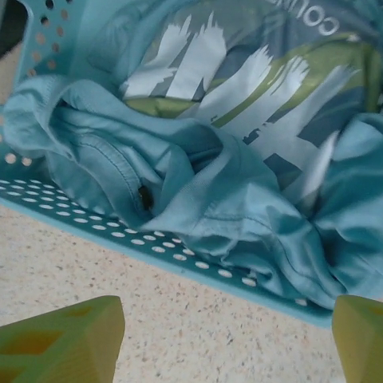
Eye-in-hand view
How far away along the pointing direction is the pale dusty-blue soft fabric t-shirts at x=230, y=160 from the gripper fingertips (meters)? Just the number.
0.109
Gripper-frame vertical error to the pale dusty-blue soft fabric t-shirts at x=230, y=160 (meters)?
up by 0.008
